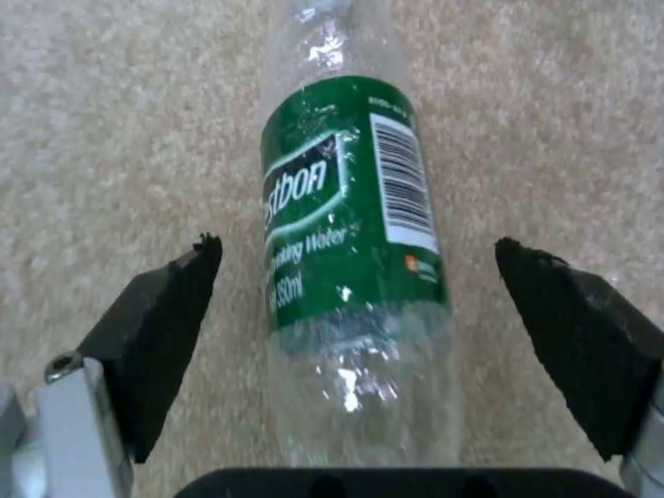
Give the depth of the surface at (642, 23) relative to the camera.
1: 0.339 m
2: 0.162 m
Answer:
2
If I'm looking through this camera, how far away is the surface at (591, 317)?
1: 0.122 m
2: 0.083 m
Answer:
2
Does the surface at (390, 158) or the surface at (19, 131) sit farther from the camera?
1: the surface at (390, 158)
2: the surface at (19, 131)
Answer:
2
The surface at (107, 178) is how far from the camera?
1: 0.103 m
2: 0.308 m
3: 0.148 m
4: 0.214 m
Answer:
3
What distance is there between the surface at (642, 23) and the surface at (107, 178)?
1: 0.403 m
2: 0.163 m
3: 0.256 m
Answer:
3
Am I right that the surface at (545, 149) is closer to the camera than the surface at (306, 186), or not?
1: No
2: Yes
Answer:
1
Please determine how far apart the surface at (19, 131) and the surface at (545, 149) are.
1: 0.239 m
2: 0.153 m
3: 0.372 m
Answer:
1
